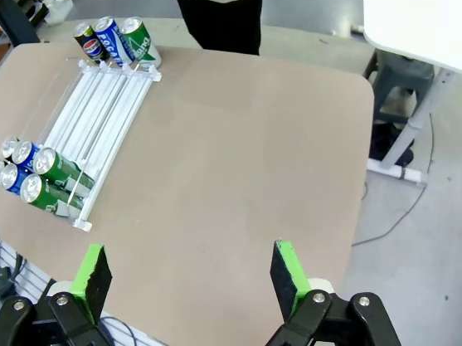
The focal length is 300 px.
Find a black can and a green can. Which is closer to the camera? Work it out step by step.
Black can: pixel (85, 35), depth ≈ 65.4 cm
Green can: pixel (134, 32), depth ≈ 58.5 cm
Compare the depths: 58.5 < 65.4
Closer: green can
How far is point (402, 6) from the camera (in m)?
0.609
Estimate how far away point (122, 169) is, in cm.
59.2
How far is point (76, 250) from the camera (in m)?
0.546
